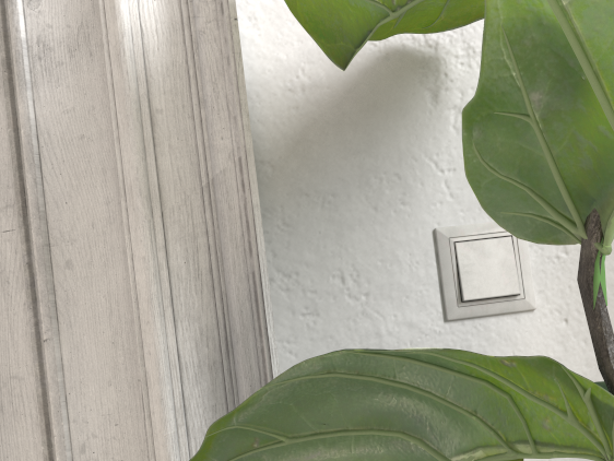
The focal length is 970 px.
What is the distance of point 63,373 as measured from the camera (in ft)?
2.73

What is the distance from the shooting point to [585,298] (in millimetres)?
457

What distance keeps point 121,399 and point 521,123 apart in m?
0.48

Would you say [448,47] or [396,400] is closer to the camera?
[396,400]

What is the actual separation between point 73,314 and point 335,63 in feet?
1.00

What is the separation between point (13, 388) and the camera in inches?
34.2

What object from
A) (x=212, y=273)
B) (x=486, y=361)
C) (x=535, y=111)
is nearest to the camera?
(x=535, y=111)

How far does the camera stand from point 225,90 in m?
0.79

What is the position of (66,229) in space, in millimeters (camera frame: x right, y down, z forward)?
(-203, 0, 838)

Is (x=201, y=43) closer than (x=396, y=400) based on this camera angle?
No

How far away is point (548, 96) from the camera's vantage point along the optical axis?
17.6 inches

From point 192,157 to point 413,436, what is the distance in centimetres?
34

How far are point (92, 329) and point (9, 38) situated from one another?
0.90ft

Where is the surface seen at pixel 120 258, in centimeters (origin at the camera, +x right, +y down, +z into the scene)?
(-15, 2, 82)

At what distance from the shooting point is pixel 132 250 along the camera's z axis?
0.80 m

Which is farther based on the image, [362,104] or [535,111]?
[362,104]

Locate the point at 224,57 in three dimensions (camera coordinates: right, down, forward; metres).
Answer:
(-0.07, -0.14, 0.79)

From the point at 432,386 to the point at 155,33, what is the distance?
425 millimetres

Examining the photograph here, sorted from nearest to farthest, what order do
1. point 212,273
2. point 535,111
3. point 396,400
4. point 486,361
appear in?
point 535,111
point 486,361
point 396,400
point 212,273

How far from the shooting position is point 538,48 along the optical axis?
437 millimetres

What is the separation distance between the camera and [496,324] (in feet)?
2.70

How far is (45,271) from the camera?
2.74 feet

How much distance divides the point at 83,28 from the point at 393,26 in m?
0.26
